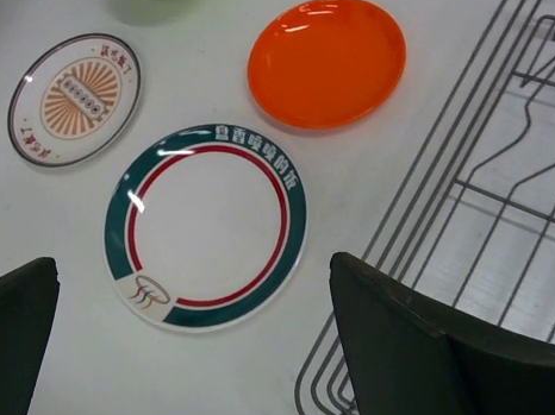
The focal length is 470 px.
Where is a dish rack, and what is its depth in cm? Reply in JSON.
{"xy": [484, 227], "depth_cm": 37.2}
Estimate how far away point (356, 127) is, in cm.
43.7
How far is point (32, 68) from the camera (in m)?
0.59
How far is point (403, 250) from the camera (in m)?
0.39
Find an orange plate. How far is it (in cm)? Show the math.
Location: (328, 61)
Edge pixels: (255, 98), (398, 26)
Apparent size = sqrt((398 - 255)^2 + (98 - 26)^2) = 160 px
Physical size ≈ 15.1 cm
Distance from the camera = focal length * physical size / apparent size = 470 * 15.1 / 160 = 44.4 cm
